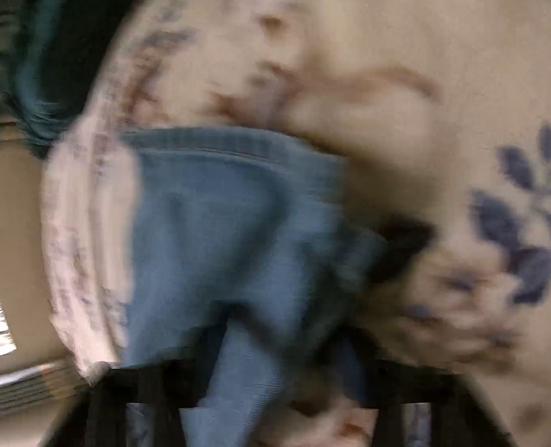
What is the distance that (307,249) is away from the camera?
10.2 centimetres

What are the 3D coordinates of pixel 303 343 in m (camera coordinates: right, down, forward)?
(0.012, 0.054, 0.101)

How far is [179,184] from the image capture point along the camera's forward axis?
15.9 centimetres

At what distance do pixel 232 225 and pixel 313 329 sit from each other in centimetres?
6.7

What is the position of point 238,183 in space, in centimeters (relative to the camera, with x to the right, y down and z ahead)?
(-2.0, -2.2, 13.1)

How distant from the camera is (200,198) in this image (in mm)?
146

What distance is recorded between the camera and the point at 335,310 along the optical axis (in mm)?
104

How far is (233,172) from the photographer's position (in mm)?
132

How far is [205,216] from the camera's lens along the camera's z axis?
141 mm

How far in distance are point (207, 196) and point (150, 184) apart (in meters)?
0.073

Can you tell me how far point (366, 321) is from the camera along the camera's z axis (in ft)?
0.345

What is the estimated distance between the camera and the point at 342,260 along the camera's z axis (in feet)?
0.336
